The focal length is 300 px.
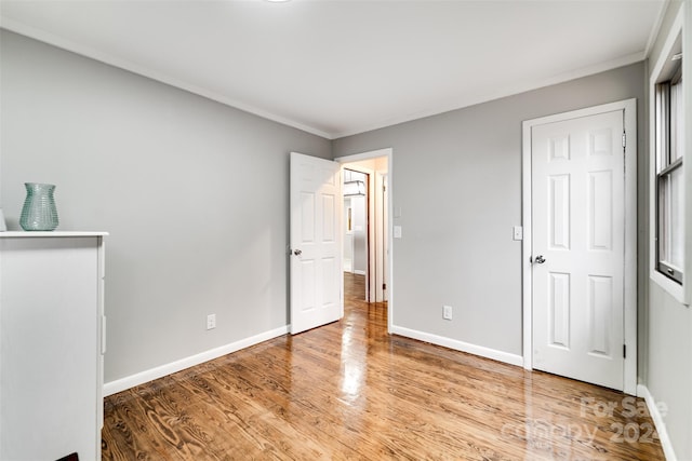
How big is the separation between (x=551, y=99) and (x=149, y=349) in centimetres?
377

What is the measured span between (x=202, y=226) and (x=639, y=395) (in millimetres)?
3548

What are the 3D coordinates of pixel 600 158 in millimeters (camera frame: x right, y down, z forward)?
(1893, -539, 2238)

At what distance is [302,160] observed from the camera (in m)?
3.45

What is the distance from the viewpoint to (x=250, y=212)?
305 centimetres

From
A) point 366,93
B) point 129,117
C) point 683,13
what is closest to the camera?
point 683,13

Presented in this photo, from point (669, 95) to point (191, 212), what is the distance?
3437 millimetres

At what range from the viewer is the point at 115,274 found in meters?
2.16

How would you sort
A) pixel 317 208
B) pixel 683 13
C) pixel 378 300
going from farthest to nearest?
pixel 378 300 → pixel 317 208 → pixel 683 13

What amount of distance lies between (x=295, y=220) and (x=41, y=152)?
2060 millimetres

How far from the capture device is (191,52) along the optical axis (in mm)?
2088

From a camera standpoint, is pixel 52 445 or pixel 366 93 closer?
pixel 52 445

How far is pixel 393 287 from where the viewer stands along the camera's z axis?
337cm

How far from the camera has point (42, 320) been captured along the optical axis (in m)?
1.35

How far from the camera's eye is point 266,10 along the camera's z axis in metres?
1.68

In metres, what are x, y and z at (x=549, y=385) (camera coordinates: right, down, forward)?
(1.54, 1.17, 2.27)

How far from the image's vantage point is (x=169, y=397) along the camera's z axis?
2111 mm

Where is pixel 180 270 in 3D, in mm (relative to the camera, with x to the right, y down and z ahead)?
(-1388, 335, 2518)

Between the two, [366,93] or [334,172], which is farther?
[334,172]

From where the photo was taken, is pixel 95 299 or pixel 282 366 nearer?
pixel 95 299

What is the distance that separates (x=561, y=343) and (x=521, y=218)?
1047 mm

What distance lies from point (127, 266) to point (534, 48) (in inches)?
128

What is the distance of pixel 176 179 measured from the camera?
2502mm
